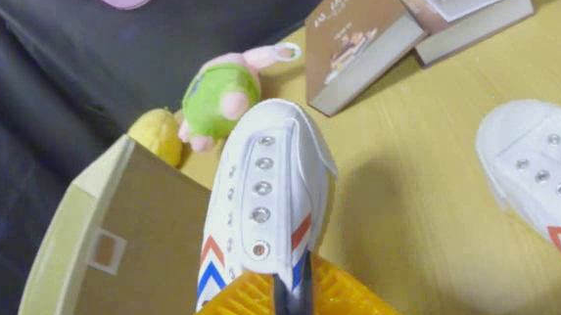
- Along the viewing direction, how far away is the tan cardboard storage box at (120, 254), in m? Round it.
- Approx. 0.25 m
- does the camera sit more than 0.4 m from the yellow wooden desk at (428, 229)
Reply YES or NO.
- NO
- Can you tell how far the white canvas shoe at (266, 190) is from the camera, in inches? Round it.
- Approx. 6 in
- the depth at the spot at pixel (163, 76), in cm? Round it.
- Approx. 95 cm
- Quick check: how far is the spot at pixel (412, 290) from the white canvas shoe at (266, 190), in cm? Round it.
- Approx. 16 cm
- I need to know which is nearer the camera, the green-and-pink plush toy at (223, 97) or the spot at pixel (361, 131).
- The spot at pixel (361, 131)
